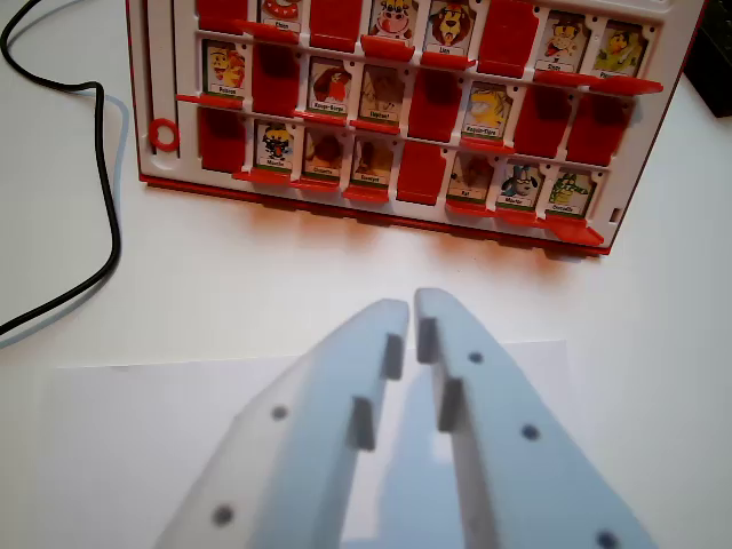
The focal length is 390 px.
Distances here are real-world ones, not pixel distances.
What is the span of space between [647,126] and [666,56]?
3.5 cm

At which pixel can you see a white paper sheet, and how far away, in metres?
[137,435], 0.209 metres

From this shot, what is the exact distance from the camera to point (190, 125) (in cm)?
24.7

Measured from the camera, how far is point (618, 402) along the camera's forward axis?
225 mm

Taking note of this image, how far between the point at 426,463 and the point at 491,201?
0.514 feet

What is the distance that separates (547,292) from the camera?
0.250m

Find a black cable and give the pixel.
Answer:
[109,195]

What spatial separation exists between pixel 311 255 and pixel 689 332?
23.8 centimetres

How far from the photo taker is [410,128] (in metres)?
0.234

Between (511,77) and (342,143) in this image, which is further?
(342,143)

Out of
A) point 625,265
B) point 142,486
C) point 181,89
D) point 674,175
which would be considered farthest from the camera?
point 674,175

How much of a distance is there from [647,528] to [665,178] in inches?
8.93

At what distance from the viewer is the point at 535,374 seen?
23.0 centimetres

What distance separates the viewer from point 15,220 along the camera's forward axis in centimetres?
25.8

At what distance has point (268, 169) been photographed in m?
0.255

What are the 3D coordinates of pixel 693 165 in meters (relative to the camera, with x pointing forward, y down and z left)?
(0.291, -0.072, -0.238)

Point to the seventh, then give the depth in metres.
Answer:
[520, 185], 0.245 metres

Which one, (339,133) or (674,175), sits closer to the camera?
(339,133)

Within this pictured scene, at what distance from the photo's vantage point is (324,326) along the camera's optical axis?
9.32 inches

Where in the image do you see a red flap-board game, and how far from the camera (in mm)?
(172, 172), 262 mm

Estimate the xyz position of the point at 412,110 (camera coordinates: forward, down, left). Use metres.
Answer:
(0.231, -0.089, -0.024)
